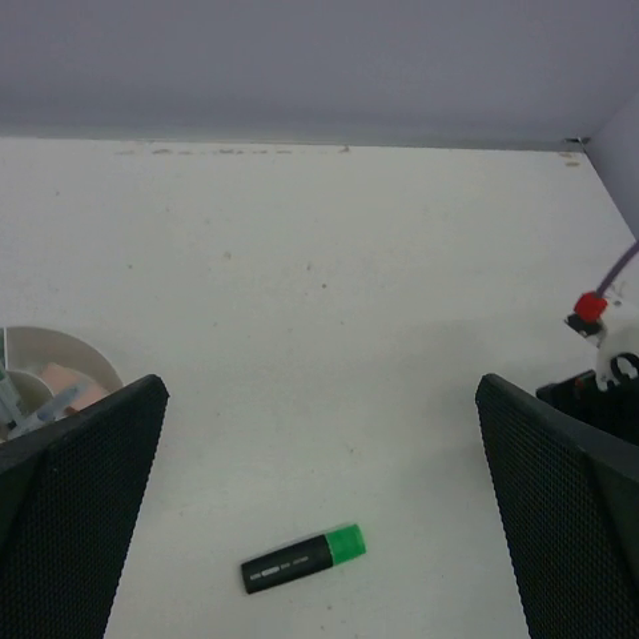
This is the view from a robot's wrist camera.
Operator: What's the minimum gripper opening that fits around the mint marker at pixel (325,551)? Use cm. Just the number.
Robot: 2.6
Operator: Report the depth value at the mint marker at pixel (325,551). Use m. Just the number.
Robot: 0.432
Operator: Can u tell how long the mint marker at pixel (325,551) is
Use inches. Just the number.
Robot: 4.1
